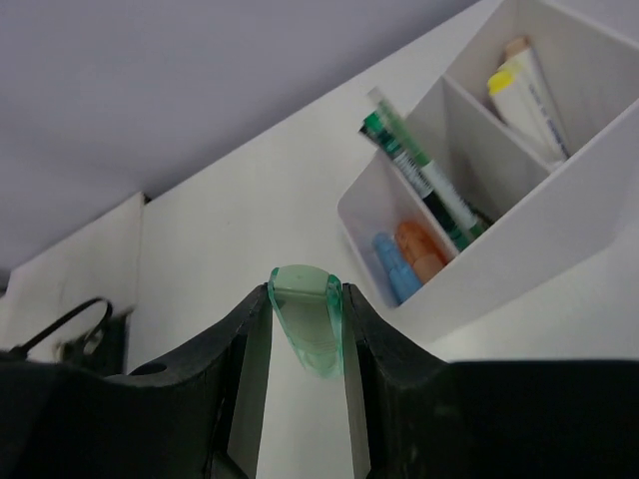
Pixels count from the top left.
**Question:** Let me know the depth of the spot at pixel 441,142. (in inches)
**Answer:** 10.1 in

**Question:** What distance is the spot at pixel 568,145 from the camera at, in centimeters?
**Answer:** 22.4 cm

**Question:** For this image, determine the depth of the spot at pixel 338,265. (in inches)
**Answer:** 13.1 in

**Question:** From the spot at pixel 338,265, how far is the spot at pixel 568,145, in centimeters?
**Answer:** 18.3 cm

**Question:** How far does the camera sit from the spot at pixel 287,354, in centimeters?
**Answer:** 31.4 cm

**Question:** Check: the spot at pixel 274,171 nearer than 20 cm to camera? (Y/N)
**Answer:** N

